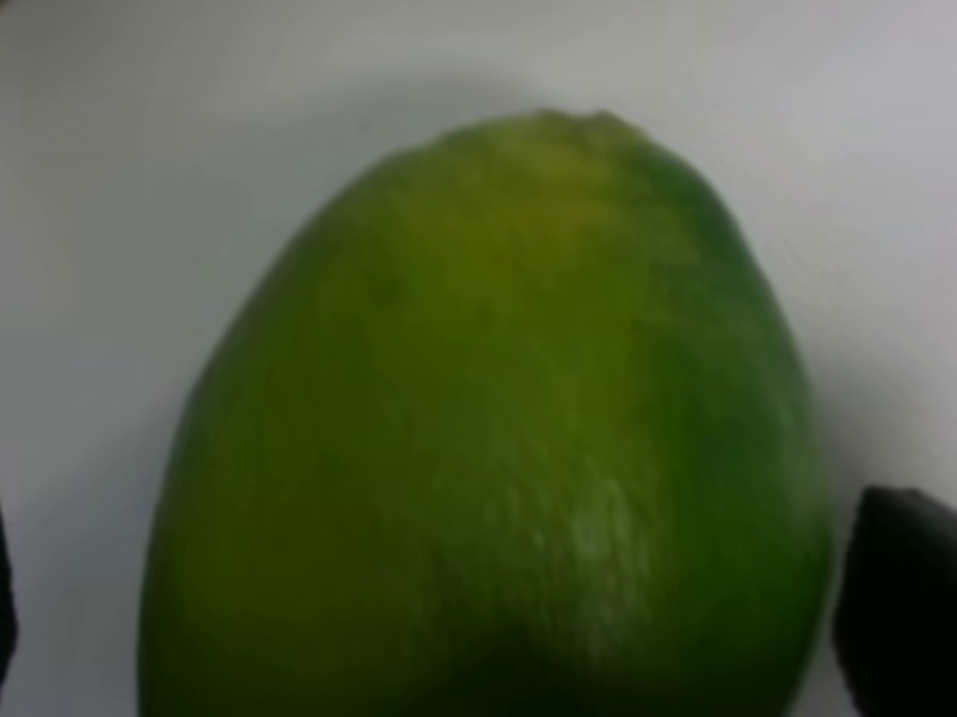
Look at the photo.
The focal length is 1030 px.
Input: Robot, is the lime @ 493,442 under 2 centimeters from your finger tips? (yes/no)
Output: no
